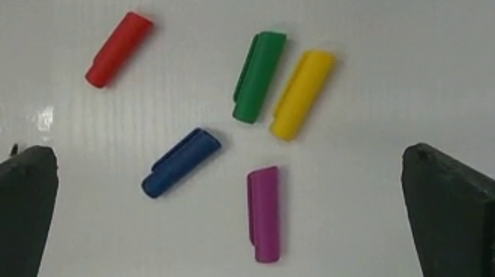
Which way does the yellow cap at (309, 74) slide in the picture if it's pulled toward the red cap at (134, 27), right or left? Left.
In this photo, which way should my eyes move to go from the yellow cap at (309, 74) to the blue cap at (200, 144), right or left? Left.
